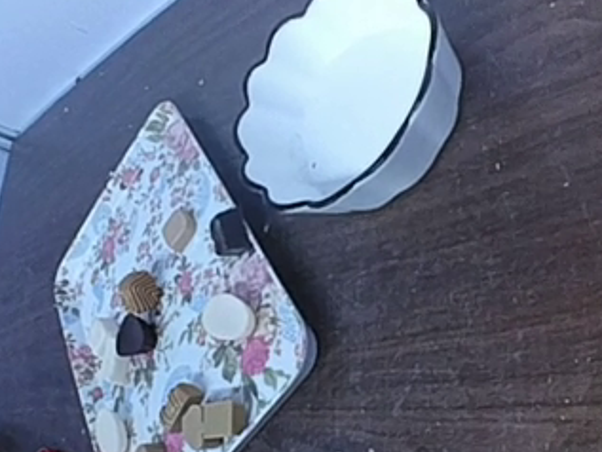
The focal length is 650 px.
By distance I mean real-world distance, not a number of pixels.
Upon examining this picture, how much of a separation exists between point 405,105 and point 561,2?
0.10 m

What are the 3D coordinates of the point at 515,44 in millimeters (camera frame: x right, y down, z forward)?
(108, -94, 307)

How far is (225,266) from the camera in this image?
415 mm

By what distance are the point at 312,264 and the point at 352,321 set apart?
0.05 m

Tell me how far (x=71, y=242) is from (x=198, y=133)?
21.0 cm

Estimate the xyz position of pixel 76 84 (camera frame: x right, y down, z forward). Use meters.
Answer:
(-0.275, -0.176, 0.749)

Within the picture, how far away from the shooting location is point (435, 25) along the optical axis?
0.29 m

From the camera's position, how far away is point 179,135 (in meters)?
0.51

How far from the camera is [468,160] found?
1.012ft

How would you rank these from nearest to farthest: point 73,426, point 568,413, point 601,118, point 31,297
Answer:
1. point 568,413
2. point 601,118
3. point 73,426
4. point 31,297

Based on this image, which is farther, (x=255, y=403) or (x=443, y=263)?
(x=255, y=403)

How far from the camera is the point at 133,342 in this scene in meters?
0.44

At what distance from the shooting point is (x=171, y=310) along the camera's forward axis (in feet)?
1.46

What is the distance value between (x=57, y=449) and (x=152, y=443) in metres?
0.18

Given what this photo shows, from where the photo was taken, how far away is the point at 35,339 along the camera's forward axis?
62.4 cm

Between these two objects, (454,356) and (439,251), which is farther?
(439,251)

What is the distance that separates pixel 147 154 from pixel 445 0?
293mm

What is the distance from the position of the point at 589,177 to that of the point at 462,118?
0.262 feet

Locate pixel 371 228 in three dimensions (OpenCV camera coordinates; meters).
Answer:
(0.037, 0.001, 0.340)

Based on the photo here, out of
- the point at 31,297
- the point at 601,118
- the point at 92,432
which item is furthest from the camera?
the point at 31,297

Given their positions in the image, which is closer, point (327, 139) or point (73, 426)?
point (327, 139)

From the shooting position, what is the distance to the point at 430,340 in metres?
0.29

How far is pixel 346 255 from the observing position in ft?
1.14
